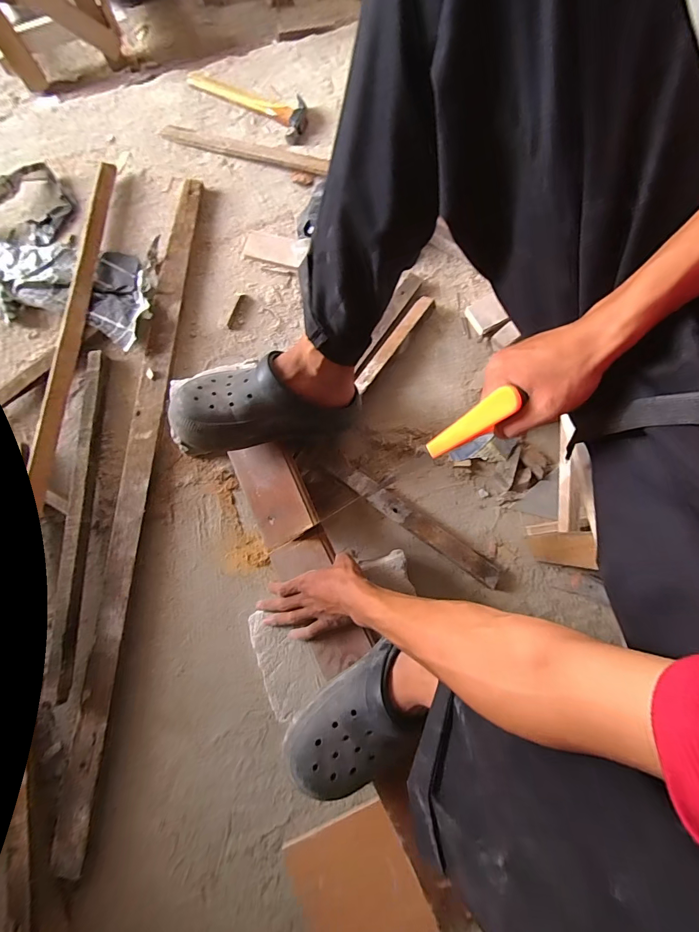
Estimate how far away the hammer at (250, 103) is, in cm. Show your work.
Opposite edges: (190, 74), (302, 139)
Physical size across the line of sight ≈ 27.2 cm
Apparent size = √((302 − 190)² + (139 − 74)²) = 129 px
Focal length ≈ 380 px
Distance = focal length × physical size ÷ apparent size = 380 × 27.2 ÷ 129 = 80.1 cm
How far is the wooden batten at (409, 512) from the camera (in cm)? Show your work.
Opposite edges: (329, 460), (499, 580)
Physical size across the line of sight ≈ 34.3 cm
Apparent size = √((499 − 329)² + (580 − 460)²) = 208 px
Distance = focal length × physical size ÷ apparent size = 380 × 34.3 ÷ 208 = 62.7 cm
